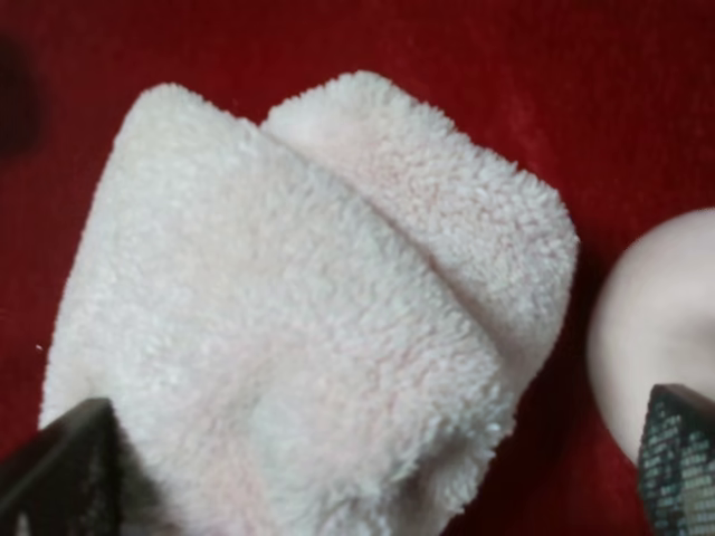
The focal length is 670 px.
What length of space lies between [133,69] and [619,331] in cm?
14.0

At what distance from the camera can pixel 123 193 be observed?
11.4 centimetres

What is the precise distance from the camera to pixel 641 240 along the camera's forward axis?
0.523ft

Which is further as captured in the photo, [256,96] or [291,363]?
[256,96]

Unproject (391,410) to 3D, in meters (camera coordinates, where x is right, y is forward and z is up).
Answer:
(0.005, 0.099, -0.020)

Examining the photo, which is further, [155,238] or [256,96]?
[256,96]

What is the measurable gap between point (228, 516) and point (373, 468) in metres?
0.03

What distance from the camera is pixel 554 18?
174mm

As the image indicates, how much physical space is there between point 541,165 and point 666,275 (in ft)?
0.15

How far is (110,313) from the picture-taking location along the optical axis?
110mm

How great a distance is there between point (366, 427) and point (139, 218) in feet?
0.17

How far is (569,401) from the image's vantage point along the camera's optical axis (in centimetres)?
18.3

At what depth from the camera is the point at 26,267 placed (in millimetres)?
189

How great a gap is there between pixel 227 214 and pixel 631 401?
10.5 cm

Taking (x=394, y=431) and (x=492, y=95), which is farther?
(x=492, y=95)

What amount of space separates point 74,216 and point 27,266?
2.0 cm

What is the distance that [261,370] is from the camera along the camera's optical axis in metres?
0.10

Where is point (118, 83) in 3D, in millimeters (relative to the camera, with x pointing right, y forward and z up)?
(-64, 183, 51)

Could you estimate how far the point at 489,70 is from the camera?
0.18 m

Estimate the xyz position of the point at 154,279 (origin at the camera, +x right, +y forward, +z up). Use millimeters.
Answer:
(-32, 109, -1)

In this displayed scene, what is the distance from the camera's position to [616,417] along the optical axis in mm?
163
